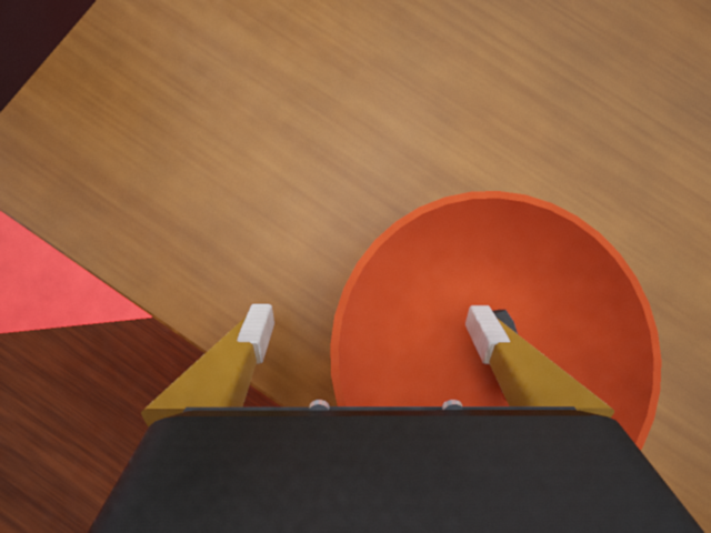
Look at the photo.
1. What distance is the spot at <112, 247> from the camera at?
Roughly 152 millimeters
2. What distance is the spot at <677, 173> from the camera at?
Roughly 164 millimeters
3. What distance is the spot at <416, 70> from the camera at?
Roughly 165 millimeters
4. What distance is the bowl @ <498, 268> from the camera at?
Roughly 150 millimeters
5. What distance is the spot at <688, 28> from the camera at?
Roughly 172 millimeters
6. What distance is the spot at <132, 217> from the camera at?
Roughly 154 millimeters
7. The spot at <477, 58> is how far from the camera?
Roughly 167 millimeters
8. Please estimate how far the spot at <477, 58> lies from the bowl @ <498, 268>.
Roughly 113 millimeters
